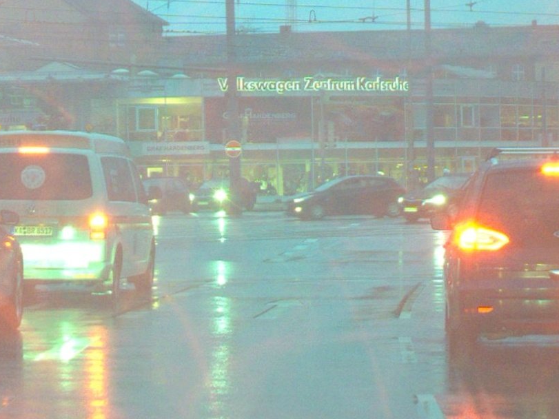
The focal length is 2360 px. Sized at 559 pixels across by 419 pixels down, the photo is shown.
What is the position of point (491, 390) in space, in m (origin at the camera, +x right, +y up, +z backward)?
(1.74, -1.48, -19.41)

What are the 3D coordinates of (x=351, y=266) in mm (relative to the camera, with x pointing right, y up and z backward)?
(592, -466, -19519)

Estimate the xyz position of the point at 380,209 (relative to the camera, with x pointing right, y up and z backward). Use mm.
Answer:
(828, 0, -19430)

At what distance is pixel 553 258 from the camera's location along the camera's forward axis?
19.2m

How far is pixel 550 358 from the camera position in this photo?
19308 mm

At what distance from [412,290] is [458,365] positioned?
0.72m

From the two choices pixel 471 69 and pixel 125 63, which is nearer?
pixel 471 69

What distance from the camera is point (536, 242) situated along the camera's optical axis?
19.5m

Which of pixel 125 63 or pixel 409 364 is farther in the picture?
pixel 125 63

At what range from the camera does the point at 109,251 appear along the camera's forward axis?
28.5 m

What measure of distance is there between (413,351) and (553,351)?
3.77 ft

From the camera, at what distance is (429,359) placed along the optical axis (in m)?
19.5

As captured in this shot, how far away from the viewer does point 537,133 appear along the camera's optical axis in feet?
63.4

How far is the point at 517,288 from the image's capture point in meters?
19.4

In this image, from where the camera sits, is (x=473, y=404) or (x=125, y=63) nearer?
(x=473, y=404)

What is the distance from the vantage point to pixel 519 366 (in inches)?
763

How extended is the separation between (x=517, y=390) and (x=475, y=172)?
1814 millimetres

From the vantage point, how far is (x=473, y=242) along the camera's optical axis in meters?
19.5

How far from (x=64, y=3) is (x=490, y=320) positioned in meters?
21.1

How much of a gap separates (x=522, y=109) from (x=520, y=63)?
377 millimetres

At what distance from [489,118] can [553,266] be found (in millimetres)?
1314
